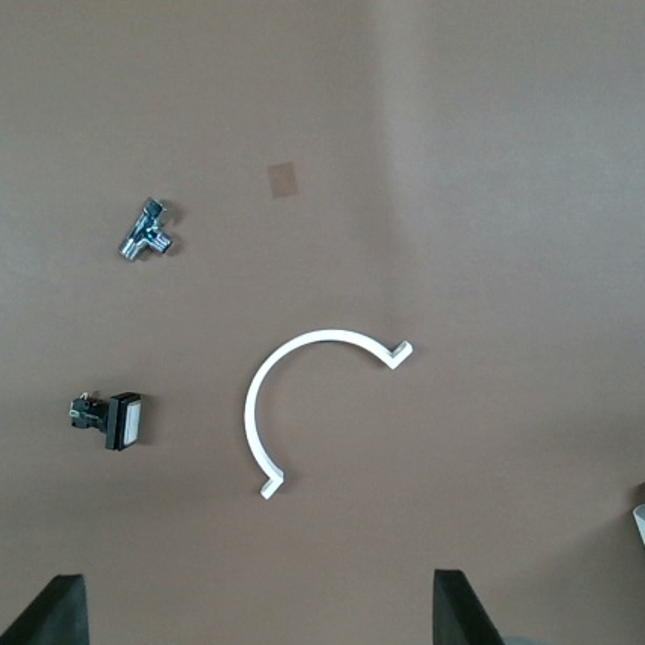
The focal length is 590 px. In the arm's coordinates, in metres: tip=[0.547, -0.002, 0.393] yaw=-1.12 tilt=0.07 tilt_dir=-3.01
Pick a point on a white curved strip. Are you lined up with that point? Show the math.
White curved strip: at (268, 368)
Spot straight below the gripper: (298, 363)
Offset right in the picture ≈ -0.028 m
Offset up in the picture ≈ -0.004 m
Picture right, in the arm's axes = (cos(yaw), sin(yaw)) = (cos(-1.12), sin(-1.12)) = (0.436, -0.900)
Picture up, in the arm's axes = (-sin(yaw), cos(yaw)) = (0.900, 0.436)
Move = offset right × picture right + offset up × picture up = -0.028 × (0.436, -0.900) + (-0.004) × (0.900, 0.436) = (-0.016, 0.023) m
Target = tip + move = (0.547, -0.002) + (-0.016, 0.023) = (0.531, 0.021) m
Length of the move = √((-0.016)² + 0.023²) = 0.028 m
Lined up (within 0.02 m)? 0.028 ≥ 0.02, so no
